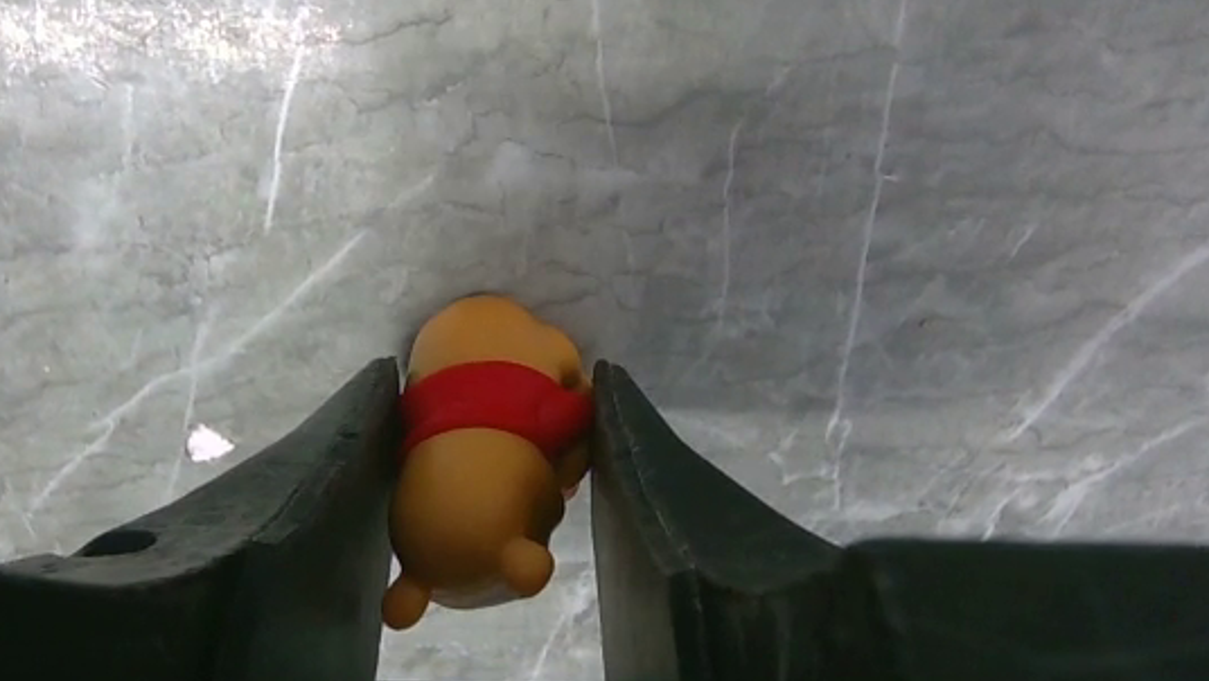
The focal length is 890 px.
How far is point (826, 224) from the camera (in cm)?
14.1
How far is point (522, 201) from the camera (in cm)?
14.0
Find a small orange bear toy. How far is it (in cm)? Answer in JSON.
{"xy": [497, 404], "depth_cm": 12.6}
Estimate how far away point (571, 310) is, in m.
0.150
